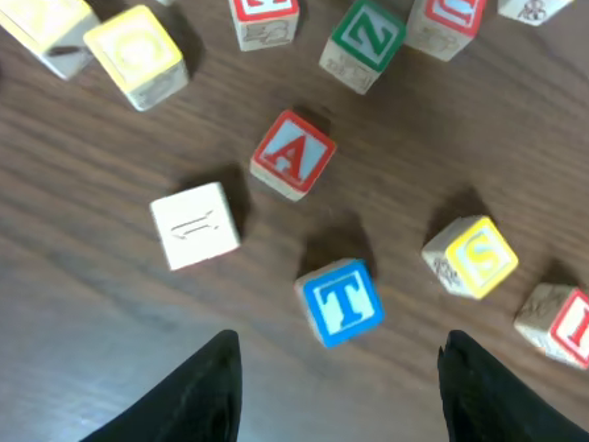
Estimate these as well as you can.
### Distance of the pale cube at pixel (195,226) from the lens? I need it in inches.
7.1 in

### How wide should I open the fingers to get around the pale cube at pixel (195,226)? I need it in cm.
3.1 cm

